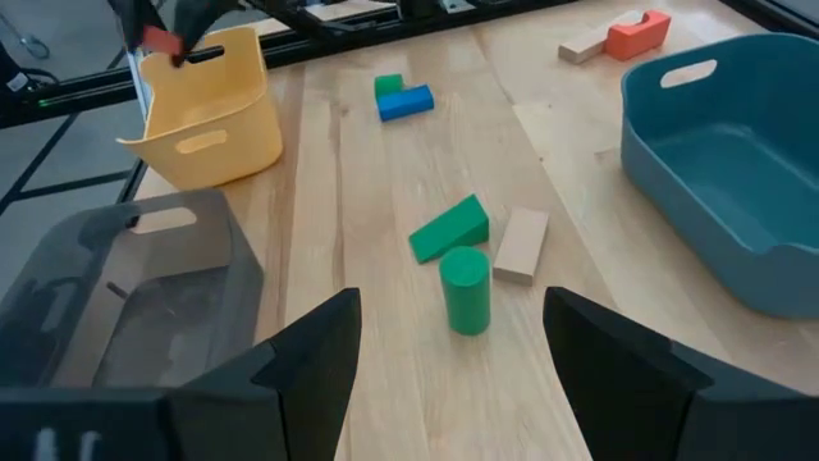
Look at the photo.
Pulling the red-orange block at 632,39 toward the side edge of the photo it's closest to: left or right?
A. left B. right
B
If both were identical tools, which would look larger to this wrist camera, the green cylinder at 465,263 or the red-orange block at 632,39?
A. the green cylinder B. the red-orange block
A
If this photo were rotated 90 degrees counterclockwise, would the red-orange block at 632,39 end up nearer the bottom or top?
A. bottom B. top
B
